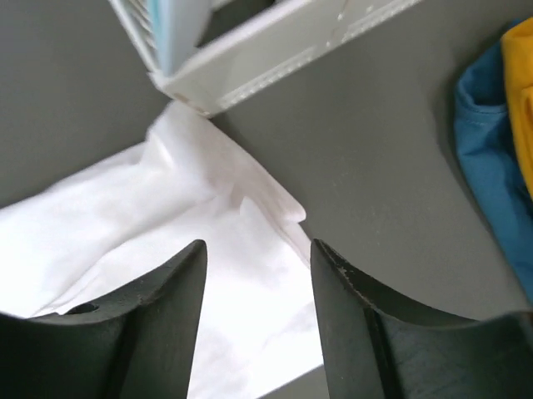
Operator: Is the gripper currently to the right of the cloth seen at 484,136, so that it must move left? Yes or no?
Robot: No.
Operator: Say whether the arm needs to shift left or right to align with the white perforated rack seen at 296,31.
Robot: Right.
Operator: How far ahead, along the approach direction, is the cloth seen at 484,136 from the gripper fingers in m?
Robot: 0.066 m.
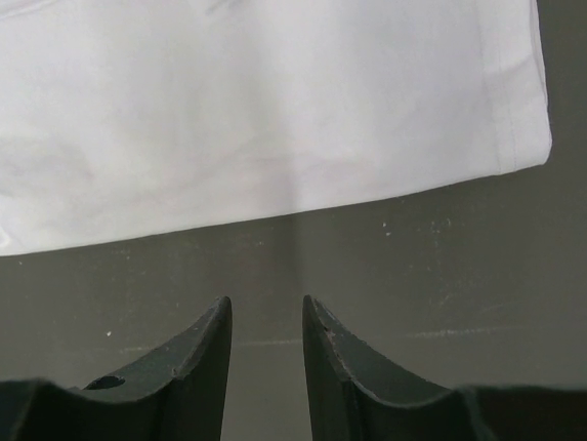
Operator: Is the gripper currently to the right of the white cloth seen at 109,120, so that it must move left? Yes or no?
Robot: Yes.
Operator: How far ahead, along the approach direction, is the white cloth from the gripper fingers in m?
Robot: 0.106 m.
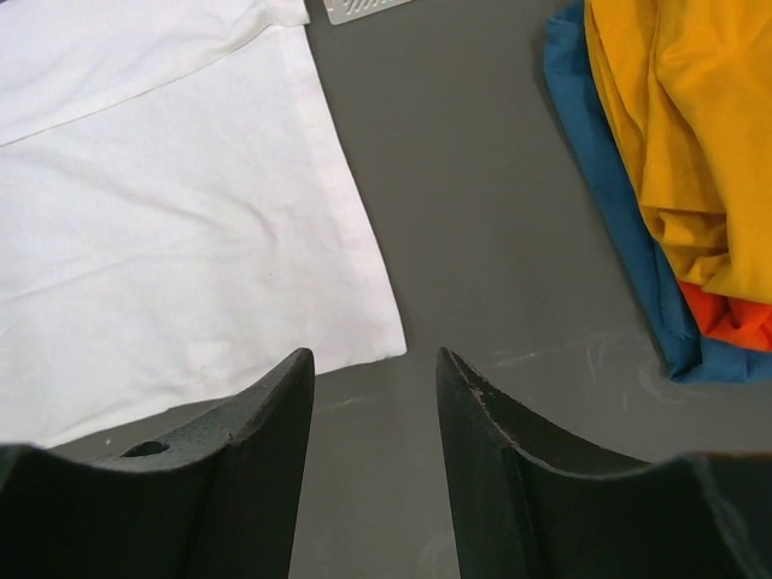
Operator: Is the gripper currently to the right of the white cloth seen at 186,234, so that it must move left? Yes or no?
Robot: Yes.
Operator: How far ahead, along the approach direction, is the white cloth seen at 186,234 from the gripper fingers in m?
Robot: 0.158 m.
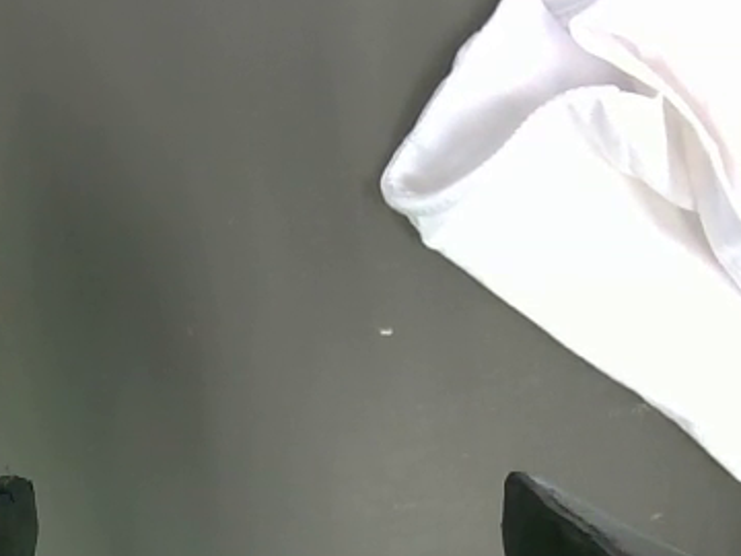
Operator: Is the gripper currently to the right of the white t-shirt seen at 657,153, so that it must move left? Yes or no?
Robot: No.
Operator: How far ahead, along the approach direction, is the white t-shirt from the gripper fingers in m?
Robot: 0.120 m.
